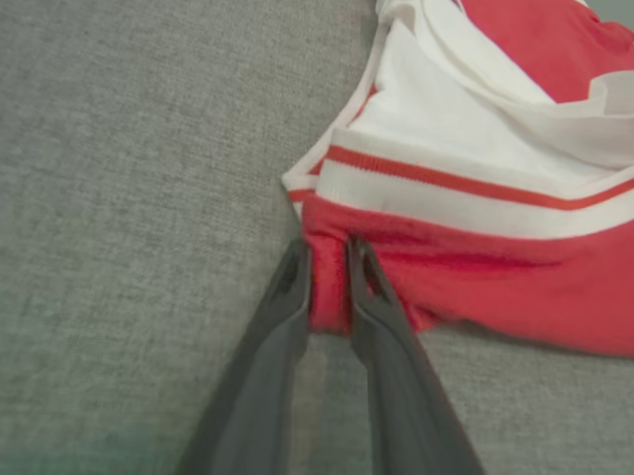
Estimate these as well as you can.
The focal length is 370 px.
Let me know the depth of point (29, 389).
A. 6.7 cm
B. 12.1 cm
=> A. 6.7 cm
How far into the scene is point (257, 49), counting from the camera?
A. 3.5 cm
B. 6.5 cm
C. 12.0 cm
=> C. 12.0 cm
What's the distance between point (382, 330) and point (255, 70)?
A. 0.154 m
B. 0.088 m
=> B. 0.088 m
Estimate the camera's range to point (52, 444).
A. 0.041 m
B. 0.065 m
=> B. 0.065 m
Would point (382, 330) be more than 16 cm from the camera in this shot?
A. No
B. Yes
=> A. No
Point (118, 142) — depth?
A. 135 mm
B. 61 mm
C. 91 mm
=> C. 91 mm
